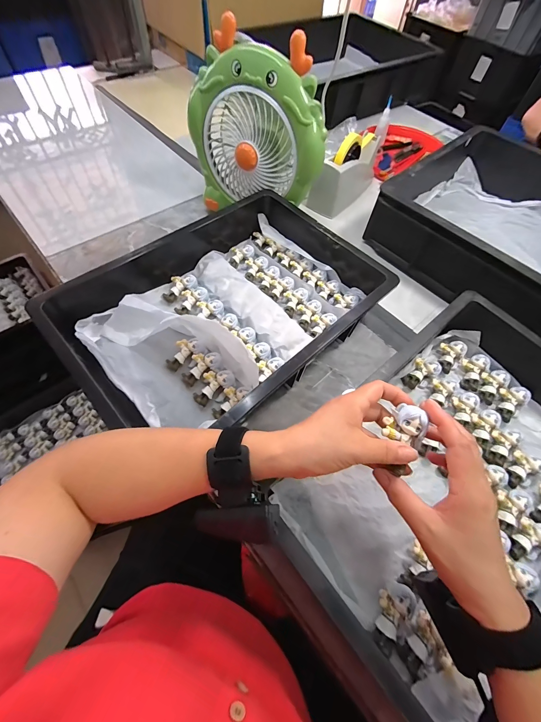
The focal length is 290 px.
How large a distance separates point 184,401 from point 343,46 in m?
1.391

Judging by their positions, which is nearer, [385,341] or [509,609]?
[509,609]

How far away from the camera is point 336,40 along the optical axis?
3.349 feet

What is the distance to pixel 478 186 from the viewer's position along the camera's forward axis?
69.7 centimetres

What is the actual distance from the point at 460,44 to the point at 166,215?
2.065 metres

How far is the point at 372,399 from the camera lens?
265 mm

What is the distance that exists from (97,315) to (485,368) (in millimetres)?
597

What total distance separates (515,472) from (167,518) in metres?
0.532

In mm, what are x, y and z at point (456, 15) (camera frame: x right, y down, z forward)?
(1067, -1983, 1657)

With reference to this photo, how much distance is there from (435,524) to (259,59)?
591 millimetres

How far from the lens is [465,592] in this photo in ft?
0.684

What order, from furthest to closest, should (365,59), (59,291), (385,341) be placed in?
(365,59) → (385,341) → (59,291)

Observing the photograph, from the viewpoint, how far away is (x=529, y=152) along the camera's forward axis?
2.017 ft

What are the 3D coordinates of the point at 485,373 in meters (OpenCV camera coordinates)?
(0.338, 0.019, 0.453)

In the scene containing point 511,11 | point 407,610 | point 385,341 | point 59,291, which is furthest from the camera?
point 511,11

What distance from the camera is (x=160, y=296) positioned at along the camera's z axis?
48.3 cm

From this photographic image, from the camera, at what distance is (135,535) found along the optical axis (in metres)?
0.494

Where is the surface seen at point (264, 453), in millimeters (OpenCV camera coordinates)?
(-4, 74, 231)

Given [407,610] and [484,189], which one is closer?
[407,610]

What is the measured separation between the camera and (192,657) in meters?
0.245

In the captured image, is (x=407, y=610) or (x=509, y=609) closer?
(x=509, y=609)

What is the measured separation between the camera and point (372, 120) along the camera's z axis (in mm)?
764

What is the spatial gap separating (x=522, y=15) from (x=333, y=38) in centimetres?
109.9
